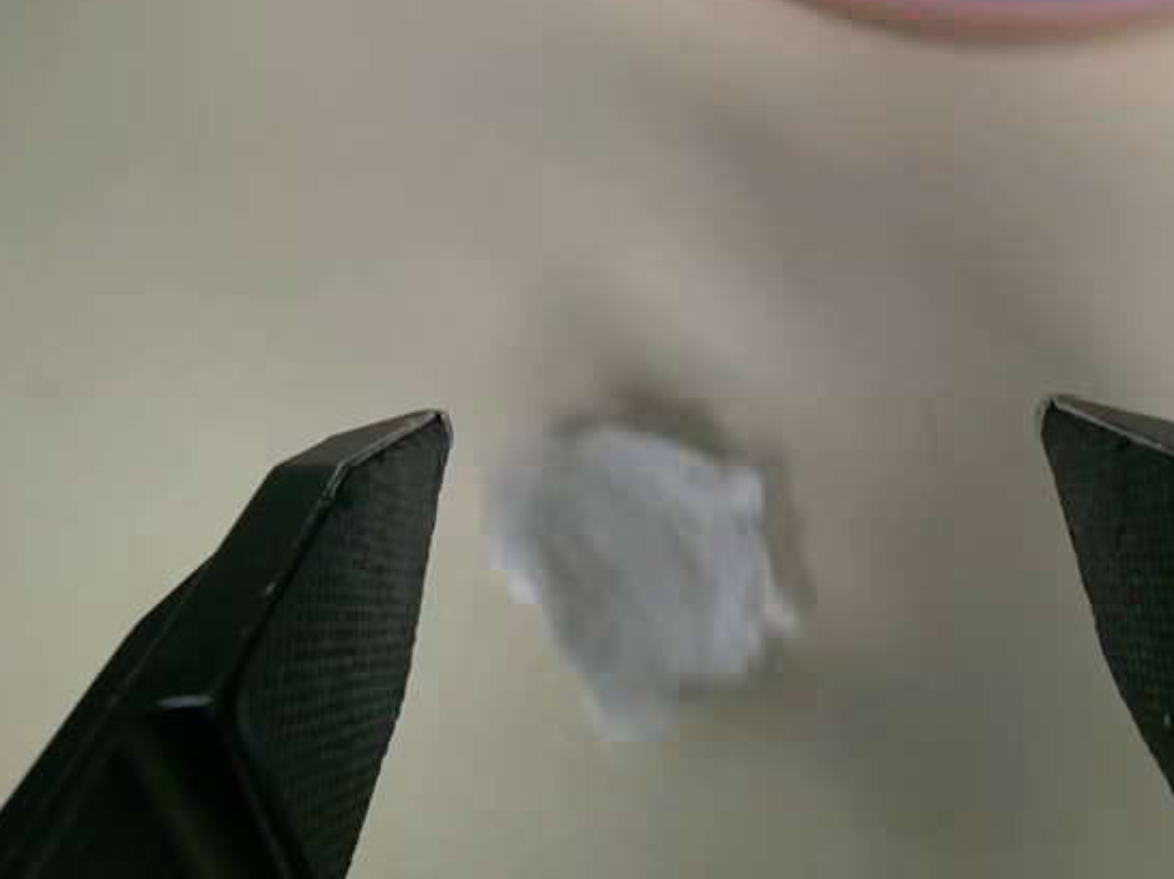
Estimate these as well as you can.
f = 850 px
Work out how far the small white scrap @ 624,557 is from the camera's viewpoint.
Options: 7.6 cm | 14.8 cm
14.8 cm
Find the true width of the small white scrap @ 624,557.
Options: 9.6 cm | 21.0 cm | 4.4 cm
4.4 cm
